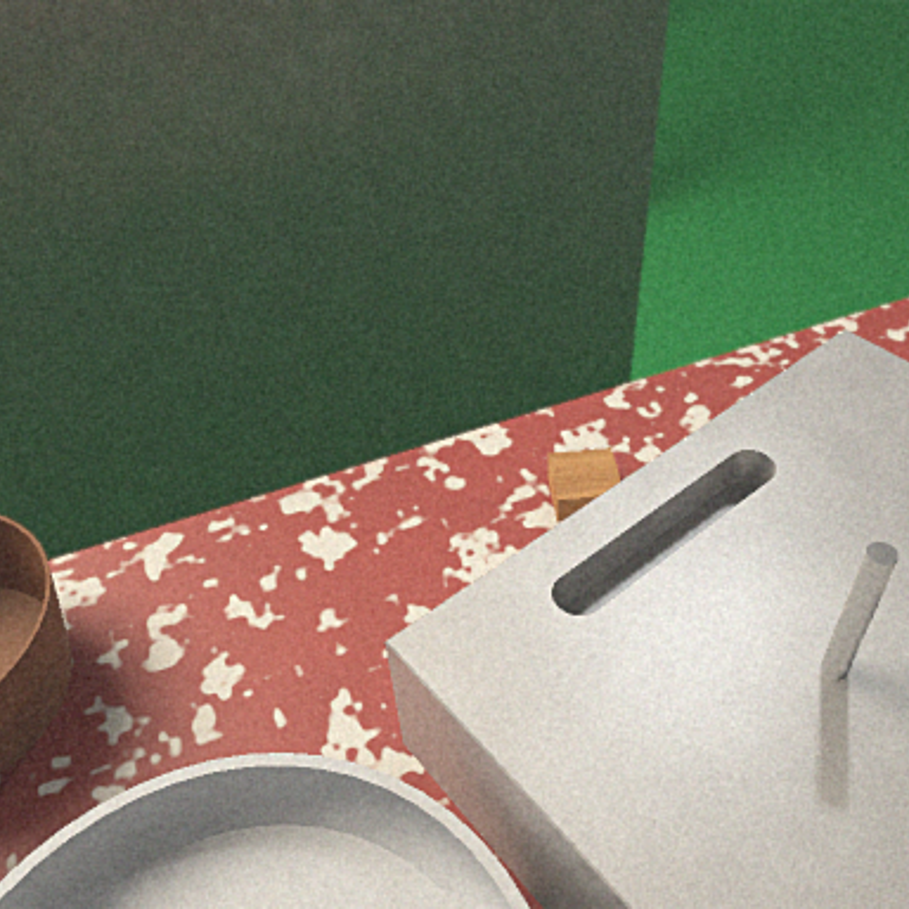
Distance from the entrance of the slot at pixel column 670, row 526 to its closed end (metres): 0.013
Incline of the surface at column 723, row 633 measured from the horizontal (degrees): 0
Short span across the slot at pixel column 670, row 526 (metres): 0.013
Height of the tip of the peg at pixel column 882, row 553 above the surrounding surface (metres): 0.039
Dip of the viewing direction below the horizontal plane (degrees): 44
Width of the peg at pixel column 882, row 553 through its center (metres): 0.006
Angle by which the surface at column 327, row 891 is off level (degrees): 0
